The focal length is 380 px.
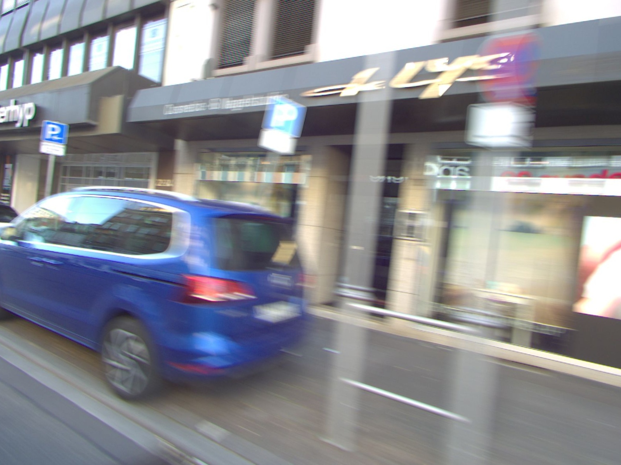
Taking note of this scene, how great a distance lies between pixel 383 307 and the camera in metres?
7.42

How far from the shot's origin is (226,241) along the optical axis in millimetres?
3047

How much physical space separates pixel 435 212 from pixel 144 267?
484 cm

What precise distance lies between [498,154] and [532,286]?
4.14 m

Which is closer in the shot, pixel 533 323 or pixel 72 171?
pixel 533 323

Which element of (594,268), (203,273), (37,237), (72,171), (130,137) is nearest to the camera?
(203,273)

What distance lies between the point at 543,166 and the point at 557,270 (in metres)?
1.47

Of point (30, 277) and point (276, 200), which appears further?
point (276, 200)

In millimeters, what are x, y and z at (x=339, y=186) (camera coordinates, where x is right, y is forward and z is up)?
(548, 7497, 864)

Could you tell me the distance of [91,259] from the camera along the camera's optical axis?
3.42 meters

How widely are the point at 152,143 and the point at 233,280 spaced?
669 cm

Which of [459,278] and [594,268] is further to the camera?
[459,278]

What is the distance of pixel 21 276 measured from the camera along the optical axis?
4.02m

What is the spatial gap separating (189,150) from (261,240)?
6244 millimetres

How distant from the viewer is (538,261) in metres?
5.63

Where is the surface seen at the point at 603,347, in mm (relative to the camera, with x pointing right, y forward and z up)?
(3599, 4805, -1372)

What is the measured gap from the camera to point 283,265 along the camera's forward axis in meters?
3.45

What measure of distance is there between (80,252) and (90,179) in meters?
11.7

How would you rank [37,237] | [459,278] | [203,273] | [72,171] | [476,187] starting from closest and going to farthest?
[203,273], [37,237], [476,187], [459,278], [72,171]

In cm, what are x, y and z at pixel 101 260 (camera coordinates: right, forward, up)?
(-184, 330, -24)

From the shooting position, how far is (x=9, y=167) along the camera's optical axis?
1379 centimetres

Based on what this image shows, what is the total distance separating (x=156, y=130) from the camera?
7929mm

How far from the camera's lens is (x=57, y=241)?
3.75 meters
